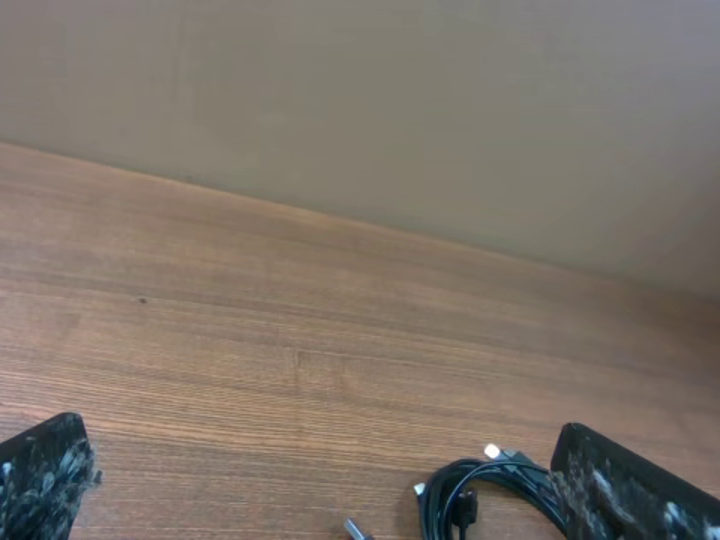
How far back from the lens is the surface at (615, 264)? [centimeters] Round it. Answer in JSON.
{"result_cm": 77}
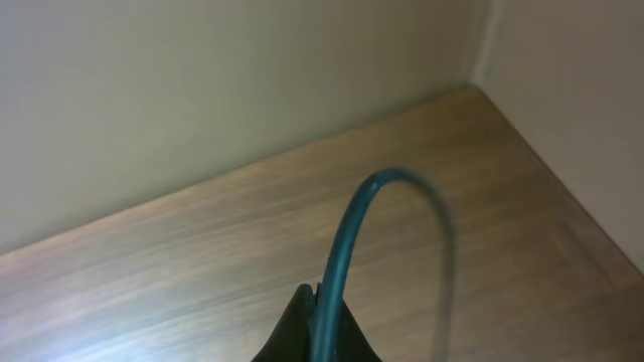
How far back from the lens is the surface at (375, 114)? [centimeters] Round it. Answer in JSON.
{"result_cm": 61}
